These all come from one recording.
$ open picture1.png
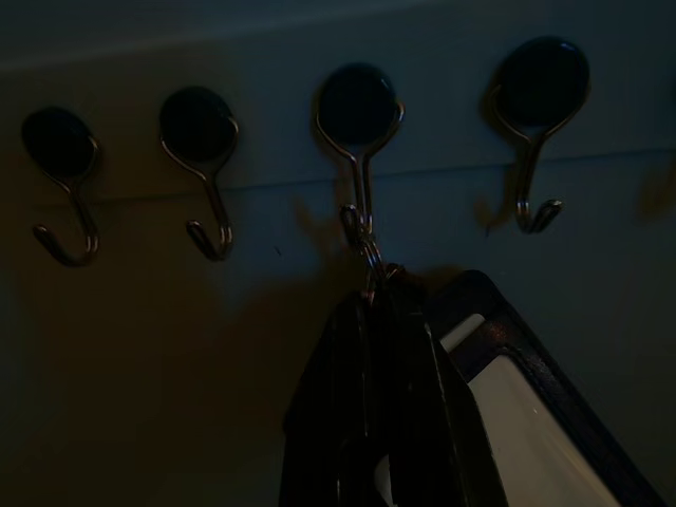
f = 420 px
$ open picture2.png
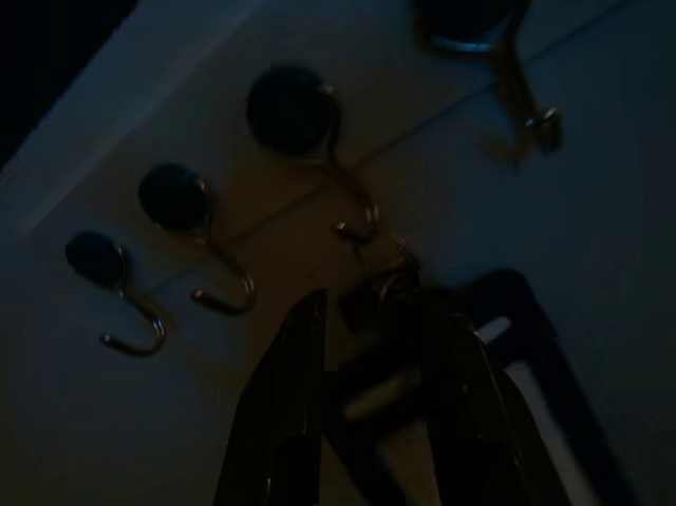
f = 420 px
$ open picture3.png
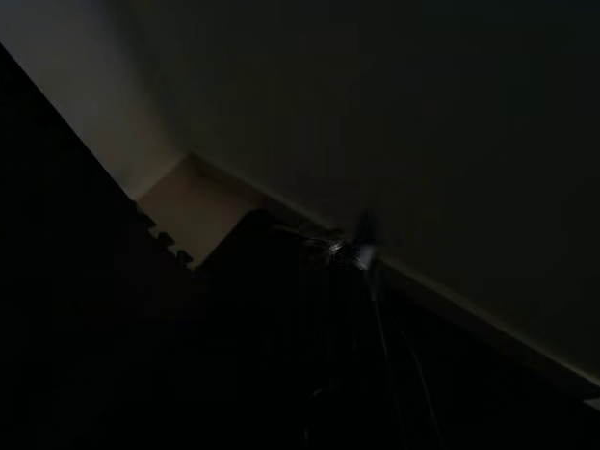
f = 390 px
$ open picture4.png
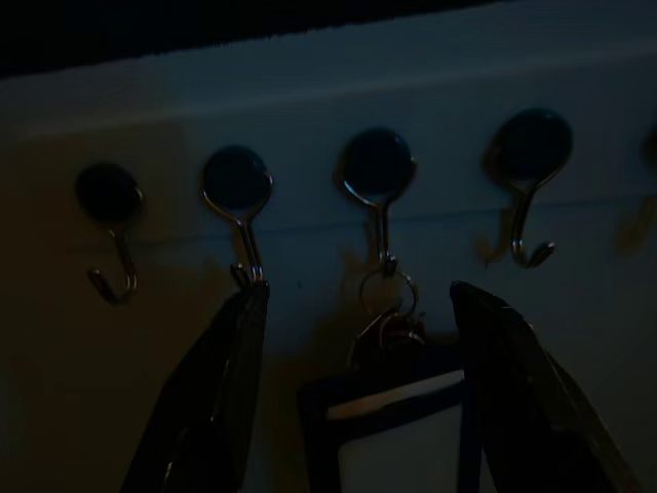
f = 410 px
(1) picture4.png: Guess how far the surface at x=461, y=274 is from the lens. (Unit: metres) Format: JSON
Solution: {"result_m": 0.137}
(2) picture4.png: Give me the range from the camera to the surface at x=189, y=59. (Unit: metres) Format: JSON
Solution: {"result_m": 0.113}
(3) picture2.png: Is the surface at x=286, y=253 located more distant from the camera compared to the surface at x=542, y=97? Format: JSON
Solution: {"result": true}
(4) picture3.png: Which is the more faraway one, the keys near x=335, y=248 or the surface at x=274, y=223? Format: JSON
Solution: {"result": "surface at x=274, y=223"}
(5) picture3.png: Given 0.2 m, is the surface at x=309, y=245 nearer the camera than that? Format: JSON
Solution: {"result": true}
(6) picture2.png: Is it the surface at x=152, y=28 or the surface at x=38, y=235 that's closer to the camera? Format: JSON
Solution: {"result": "surface at x=152, y=28"}
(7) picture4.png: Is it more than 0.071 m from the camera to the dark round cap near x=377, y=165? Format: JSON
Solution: {"result": true}
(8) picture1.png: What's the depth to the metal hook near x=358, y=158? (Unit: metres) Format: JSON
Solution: {"result_m": 0.105}
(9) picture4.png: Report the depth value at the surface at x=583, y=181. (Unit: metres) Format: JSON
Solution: {"result_m": 0.121}
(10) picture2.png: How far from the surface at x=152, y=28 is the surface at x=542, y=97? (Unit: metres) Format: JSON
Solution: {"result_m": 0.086}
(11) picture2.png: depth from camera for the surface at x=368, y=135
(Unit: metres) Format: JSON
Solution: {"result_m": 0.096}
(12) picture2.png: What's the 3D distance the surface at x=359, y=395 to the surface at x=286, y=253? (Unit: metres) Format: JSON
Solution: {"result_m": 0.044}
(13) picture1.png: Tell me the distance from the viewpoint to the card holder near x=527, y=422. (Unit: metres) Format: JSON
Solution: {"result_m": 0.101}
